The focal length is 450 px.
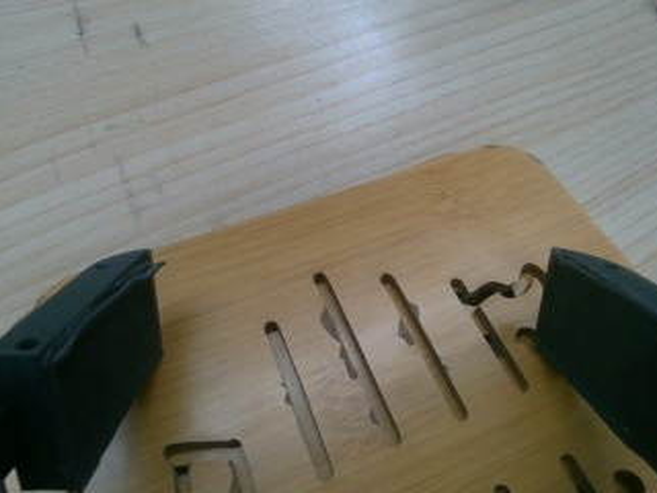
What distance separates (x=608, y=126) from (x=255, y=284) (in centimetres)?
12.9

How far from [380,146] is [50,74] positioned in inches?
4.85

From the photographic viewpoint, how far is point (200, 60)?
0.163 m

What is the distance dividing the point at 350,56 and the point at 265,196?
0.235 feet

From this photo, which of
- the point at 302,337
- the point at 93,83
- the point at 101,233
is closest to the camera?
the point at 302,337

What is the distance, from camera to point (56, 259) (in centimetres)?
11.8

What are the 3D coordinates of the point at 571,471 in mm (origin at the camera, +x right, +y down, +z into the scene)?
(49, 45, 91)

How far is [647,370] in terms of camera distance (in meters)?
0.068

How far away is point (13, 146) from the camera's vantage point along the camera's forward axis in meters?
0.138

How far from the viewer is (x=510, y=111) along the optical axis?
15.5 cm

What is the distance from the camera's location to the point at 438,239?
0.117m

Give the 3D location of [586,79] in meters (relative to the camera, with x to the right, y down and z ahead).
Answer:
(0.093, -0.060, 0.165)

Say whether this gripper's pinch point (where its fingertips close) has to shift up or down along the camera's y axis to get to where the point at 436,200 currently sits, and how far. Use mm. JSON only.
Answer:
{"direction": "up", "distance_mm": 20}

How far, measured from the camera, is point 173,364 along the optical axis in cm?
9.7

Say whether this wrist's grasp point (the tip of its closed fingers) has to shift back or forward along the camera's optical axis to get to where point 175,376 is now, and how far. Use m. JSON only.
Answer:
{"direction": "back", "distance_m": 0.018}

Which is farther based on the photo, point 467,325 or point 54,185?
point 54,185

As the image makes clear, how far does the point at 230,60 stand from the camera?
164 millimetres

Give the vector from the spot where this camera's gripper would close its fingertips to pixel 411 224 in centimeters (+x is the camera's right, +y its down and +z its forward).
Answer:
(1.9, -1.3, 0.6)

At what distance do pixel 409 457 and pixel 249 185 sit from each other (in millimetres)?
85

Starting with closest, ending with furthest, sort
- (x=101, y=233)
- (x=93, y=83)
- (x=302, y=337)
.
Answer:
(x=302, y=337), (x=101, y=233), (x=93, y=83)

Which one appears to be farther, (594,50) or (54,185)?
(594,50)

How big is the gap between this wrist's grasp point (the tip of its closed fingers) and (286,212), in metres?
0.023

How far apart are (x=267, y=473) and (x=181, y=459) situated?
1.8cm

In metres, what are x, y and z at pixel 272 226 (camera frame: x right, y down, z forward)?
(-0.015, -0.005, 0.117)

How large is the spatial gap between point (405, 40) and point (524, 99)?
0.165 ft

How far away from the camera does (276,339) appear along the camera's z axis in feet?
0.334

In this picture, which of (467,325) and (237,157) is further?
(237,157)
